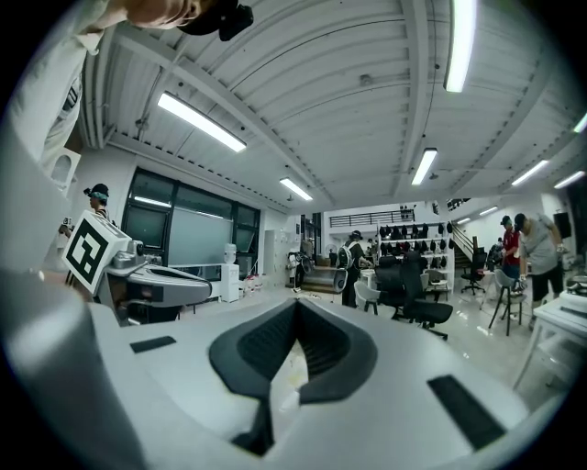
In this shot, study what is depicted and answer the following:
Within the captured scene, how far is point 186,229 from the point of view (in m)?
2.62

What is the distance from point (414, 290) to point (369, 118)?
2.27 metres

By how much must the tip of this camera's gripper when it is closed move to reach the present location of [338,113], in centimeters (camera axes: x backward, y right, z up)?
(-127.5, 53.7, 155.0)

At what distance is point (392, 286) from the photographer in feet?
6.29

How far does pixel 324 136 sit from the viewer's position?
181.5cm

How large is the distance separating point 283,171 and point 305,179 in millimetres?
516

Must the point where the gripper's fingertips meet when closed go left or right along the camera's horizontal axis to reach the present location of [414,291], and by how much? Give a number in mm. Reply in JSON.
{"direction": "right", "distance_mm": 1453}

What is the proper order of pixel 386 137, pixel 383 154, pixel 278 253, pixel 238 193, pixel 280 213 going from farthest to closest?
pixel 280 213, pixel 278 253, pixel 238 193, pixel 383 154, pixel 386 137

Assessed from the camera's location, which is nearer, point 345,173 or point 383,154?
point 383,154

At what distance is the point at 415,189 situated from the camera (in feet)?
10.02

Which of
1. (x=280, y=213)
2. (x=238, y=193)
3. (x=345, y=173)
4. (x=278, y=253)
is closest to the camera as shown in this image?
(x=345, y=173)

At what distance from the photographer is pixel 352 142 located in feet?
6.18

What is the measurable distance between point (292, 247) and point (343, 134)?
3830 mm

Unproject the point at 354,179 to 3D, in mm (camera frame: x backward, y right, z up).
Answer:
(-2917, 1321, 1211)

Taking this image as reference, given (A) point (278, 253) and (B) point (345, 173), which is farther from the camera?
(A) point (278, 253)

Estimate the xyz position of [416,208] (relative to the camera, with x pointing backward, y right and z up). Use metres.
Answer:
(-5.830, 6.264, 1.231)

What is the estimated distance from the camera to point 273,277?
12.939 ft

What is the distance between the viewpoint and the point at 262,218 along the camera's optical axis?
14.808 feet

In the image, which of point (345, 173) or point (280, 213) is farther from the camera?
point (280, 213)

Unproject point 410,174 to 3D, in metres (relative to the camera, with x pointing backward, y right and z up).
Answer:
(-2.443, 2.539, 1.286)

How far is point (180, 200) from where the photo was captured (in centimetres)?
253.9

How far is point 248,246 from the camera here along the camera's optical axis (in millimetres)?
4355

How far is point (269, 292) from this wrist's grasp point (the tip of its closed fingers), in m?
3.96

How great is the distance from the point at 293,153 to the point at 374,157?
149.3 centimetres

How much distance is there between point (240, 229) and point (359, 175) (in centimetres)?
356.1

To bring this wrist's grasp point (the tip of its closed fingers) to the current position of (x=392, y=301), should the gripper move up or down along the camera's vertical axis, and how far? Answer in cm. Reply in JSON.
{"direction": "down", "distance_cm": 90.3}

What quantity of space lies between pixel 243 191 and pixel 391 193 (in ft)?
13.88
